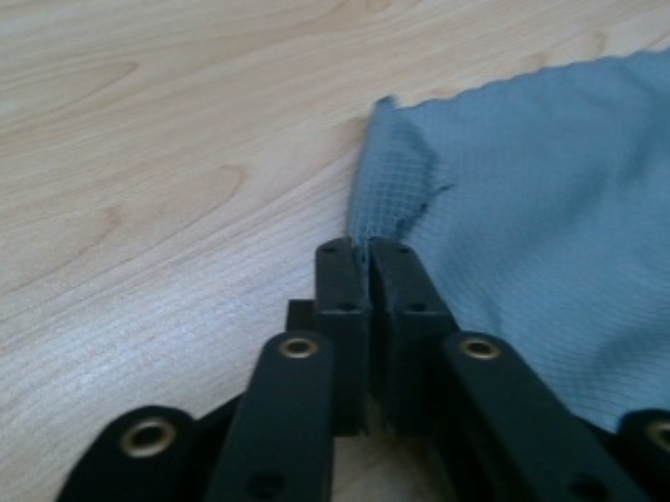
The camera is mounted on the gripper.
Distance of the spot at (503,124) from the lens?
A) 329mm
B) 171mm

B) 171mm

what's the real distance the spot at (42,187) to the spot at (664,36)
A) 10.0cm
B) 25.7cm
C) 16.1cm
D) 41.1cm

B) 25.7cm

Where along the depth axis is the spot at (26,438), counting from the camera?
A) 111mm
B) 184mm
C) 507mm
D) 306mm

A) 111mm

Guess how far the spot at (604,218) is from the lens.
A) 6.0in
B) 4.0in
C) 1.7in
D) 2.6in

A) 6.0in

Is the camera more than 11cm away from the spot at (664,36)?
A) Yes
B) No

A) Yes

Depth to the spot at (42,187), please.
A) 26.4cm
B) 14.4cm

B) 14.4cm

